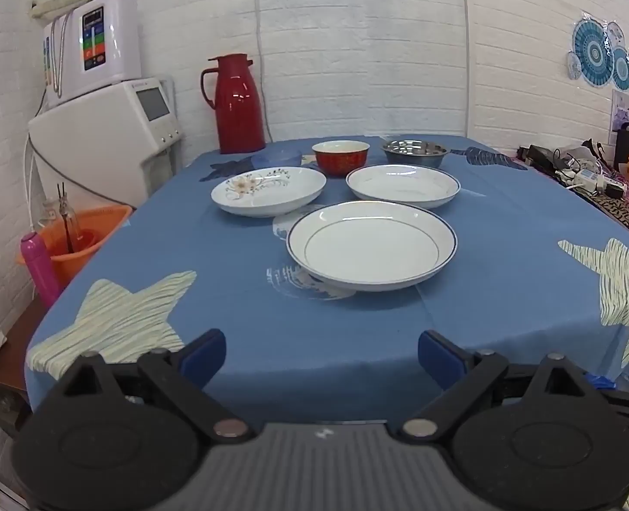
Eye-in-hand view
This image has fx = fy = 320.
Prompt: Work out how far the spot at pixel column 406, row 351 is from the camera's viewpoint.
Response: 23.5 cm

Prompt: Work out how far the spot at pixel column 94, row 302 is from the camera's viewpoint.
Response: 31.5 cm

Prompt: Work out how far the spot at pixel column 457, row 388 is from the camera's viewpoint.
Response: 7.3 cm

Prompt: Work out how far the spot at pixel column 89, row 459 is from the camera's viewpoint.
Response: 4.2 cm

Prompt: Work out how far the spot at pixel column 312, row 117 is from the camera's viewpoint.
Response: 95.5 cm

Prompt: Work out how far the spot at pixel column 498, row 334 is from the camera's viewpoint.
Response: 23.5 cm

